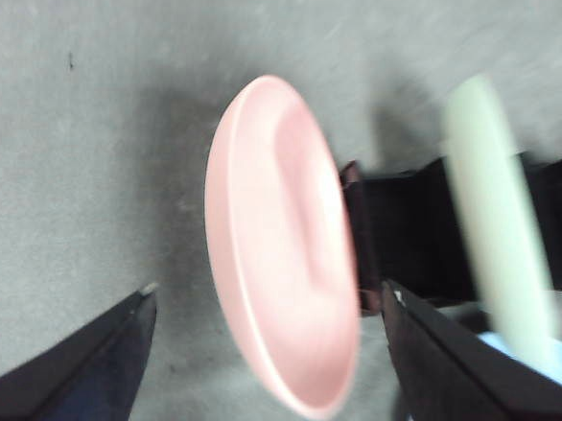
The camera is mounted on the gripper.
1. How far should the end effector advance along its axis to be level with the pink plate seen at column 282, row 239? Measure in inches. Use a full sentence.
Measured along the approach axis, the fingertips are short of the pink plate seen at column 282, row 239 by 6 inches.
